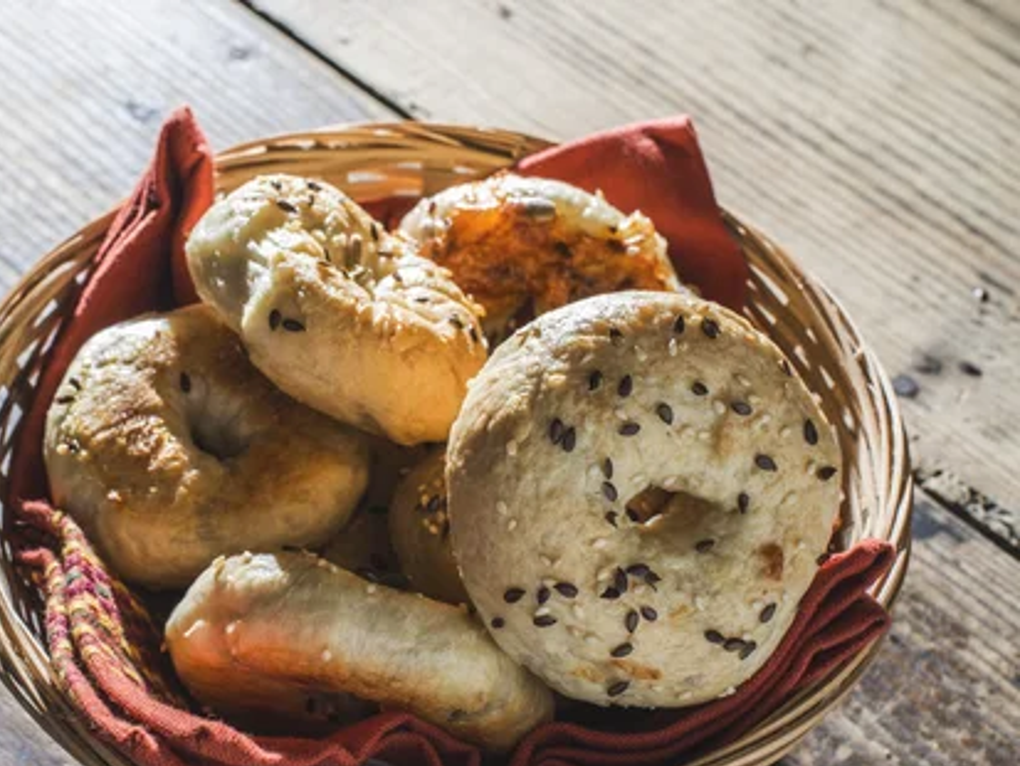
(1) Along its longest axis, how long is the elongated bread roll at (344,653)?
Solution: Approximately 93 mm
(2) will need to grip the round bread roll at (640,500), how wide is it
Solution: Approximately 99 mm
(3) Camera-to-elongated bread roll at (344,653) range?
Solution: Approximately 551 mm
